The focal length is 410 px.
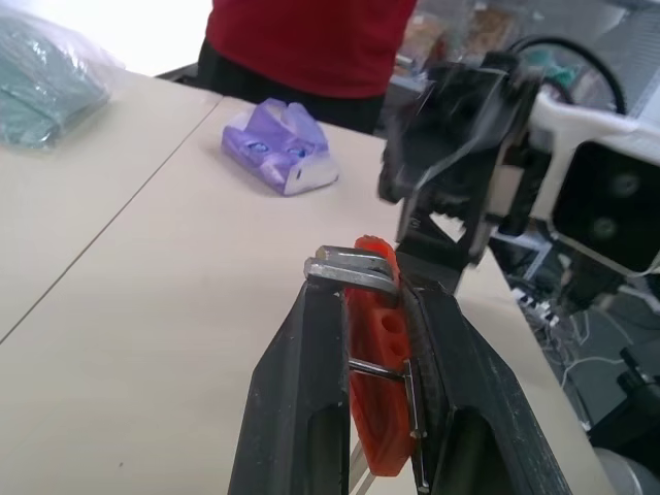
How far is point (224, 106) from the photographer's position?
0.657 m

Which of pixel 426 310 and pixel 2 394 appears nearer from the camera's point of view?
pixel 426 310

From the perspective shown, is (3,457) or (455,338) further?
(3,457)

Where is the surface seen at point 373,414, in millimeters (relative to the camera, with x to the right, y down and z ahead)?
(8, 31, 78)

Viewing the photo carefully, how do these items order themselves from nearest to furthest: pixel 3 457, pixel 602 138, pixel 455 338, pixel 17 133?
pixel 455 338 → pixel 602 138 → pixel 3 457 → pixel 17 133

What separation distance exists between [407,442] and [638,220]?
0.413 feet

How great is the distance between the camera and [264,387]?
6.4 centimetres

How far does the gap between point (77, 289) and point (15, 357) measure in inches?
2.36

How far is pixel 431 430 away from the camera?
6.4 centimetres

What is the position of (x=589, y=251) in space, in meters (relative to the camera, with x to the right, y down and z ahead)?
(0.097, 0.000, 0.152)

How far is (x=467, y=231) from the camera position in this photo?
6.66 inches

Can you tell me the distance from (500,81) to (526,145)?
0.032m

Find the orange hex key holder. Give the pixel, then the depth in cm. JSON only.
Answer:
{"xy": [376, 414], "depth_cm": 7.7}

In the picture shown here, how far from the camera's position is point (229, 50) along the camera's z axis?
2.491ft

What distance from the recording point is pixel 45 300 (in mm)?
261

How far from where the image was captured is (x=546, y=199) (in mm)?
157

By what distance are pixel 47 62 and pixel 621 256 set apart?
0.536m

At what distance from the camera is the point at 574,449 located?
0.279 metres
